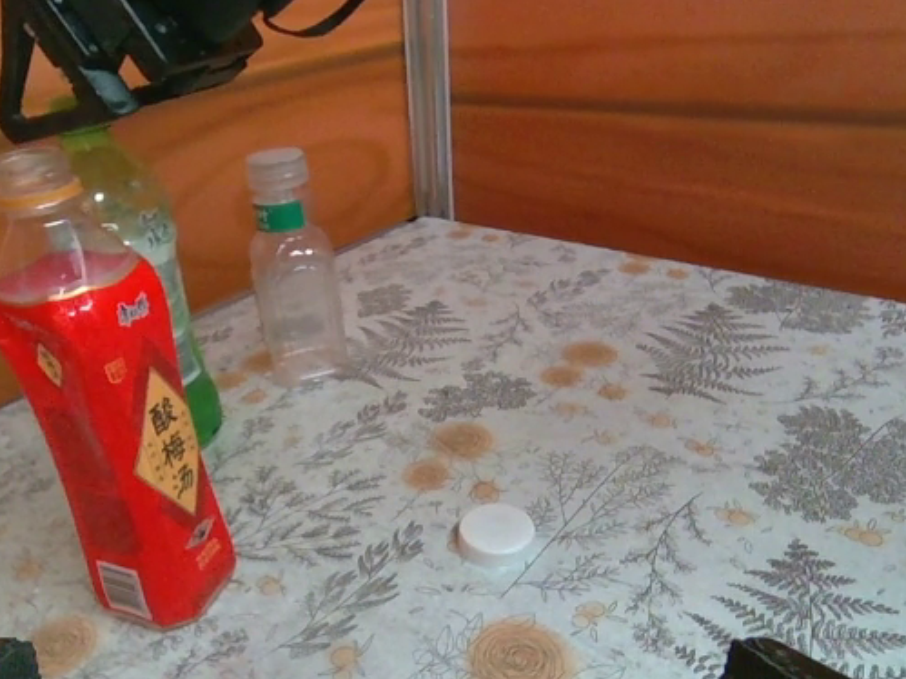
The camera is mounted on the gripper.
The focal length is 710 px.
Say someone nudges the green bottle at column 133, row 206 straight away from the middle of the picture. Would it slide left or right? left
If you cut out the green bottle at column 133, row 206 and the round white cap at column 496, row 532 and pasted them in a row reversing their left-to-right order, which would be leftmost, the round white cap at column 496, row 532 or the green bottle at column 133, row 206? the round white cap
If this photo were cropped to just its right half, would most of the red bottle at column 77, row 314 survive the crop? no
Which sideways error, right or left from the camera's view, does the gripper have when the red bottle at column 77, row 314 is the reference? right
